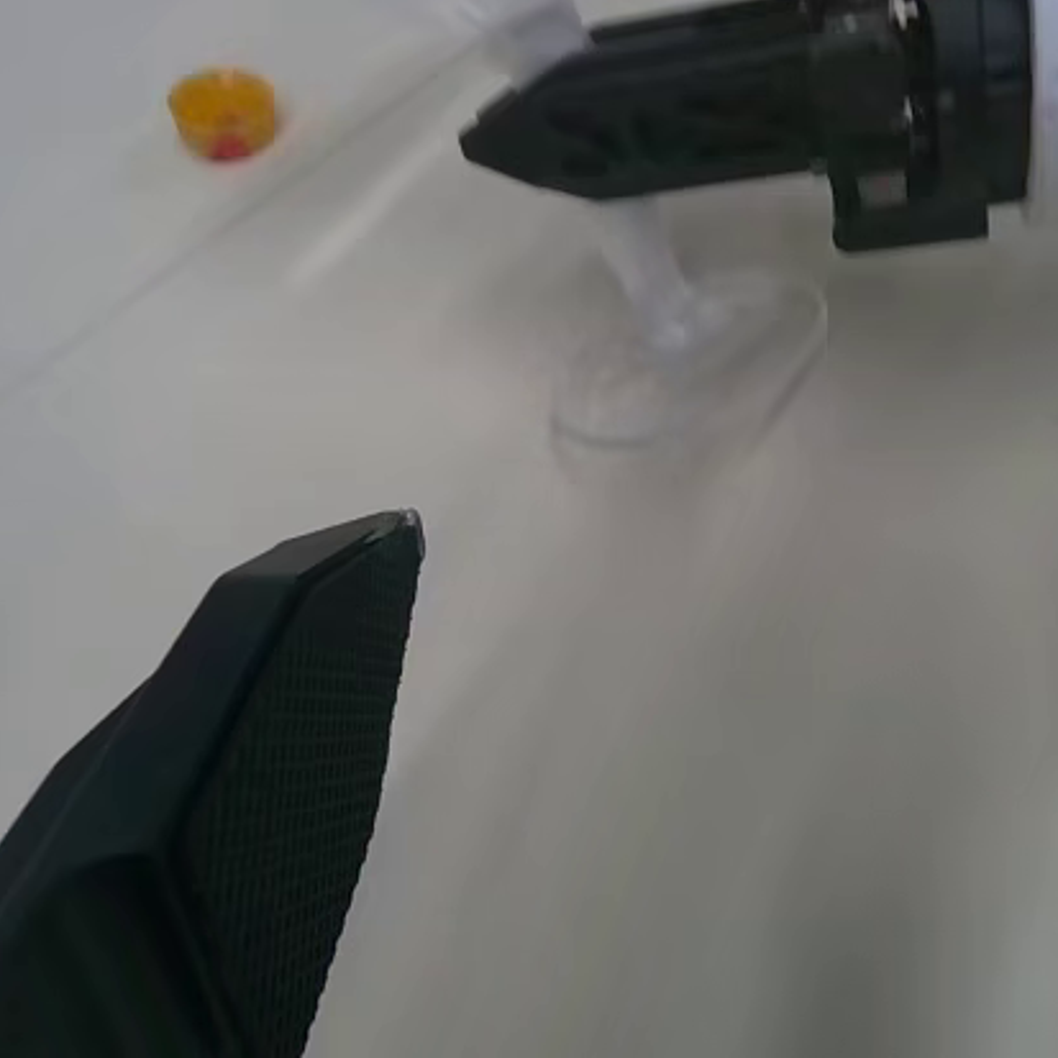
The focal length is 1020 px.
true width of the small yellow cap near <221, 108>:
2.9 centimeters
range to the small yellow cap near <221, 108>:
30.1 centimeters
